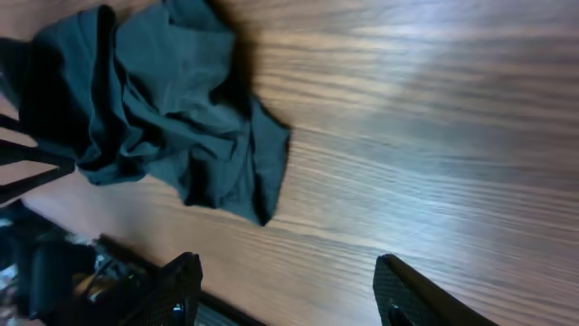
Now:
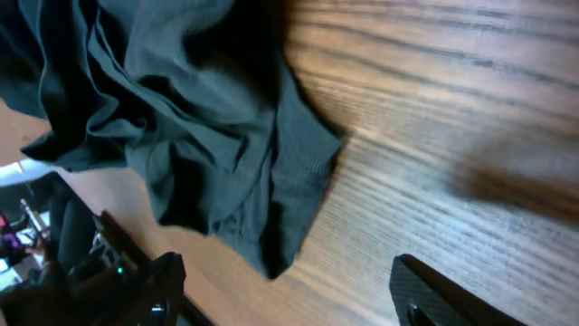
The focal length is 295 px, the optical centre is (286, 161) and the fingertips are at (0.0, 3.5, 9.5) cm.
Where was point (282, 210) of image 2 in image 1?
[262, 179]
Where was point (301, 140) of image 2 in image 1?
[267, 135]
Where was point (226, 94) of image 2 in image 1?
[224, 116]
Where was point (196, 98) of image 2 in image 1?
[204, 121]
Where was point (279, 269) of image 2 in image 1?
[265, 218]
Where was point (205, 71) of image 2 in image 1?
[217, 105]
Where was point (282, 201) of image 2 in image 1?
[261, 173]
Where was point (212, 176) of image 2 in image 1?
[214, 167]
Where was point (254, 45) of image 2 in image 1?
[233, 88]
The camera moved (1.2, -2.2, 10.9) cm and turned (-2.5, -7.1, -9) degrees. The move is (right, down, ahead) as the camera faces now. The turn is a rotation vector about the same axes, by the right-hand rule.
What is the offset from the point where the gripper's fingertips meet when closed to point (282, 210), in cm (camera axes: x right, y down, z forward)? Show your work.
Same point in image 1: (262, 179)
Lens distortion: small
With the camera's turn undone = (262, 179) rotated by (2.5, 7.1, 9) degrees = (297, 165)
Parallax in y = 165 - 210 = -45 px
Pixels from centre = 165 - 161 = 4 px
Depth = (focal length * move down - pixels from centre * move ahead) / parallax = (295 * (-2.2) - 4 * 10.9) / (-45) = (-649 - 43.6) / (-45) = -692.6 / (-45) = 15.4 cm
Right of the camera = (x - centre x) * depth / focal length = (282 - 286) * 15.4 / 295 = -0.2 cm
Down from the camera = (y - centre y) * depth / focal length = (210 - 161) * 15.4 / 295 = 2.6 cm
From the fingertips = (right, down, depth) - fingertips = (-0.2, 2.6, 15.4) - (0.0, 3.5, 9.5) = (-0.2, -0.9, 5.9) cm
Would the fingertips close on that exact spot? no
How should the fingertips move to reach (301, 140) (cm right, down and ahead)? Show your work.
Same point in image 1: (267, 135)
Lens distortion: small
With the camera's turn undone = (267, 135) rotated by (2.5, 7.1, 9) degrees = (309, 122)
Parallax in y = 122 - 140 = -18 px
Pixels from centre = 122 - 161 = -39 px
Depth = (focal length * move down - pixels from centre * move ahead) / parallax = (295 * (-2.2) - (-39) * 10.9) / (-18) = (-649 - (-425.1)) / (-18) = -223.9 / (-18) = 12.4 cm
Right of the camera = (x - centre x) * depth / focal length = (301 - 286) * 12.4 / 295 = 0.6 cm
Down from the camera = (y - centre y) * depth / focal length = (140 - 161) * 12.4 / 295 = -0.9 cm
From the fingertips = (right, down, depth) - fingertips = (0.6, -0.9, 12.4) - (0.0, 3.5, 9.5) = (0.6, -4.4, 2.9) cm
Would the fingertips close on that exact spot? no
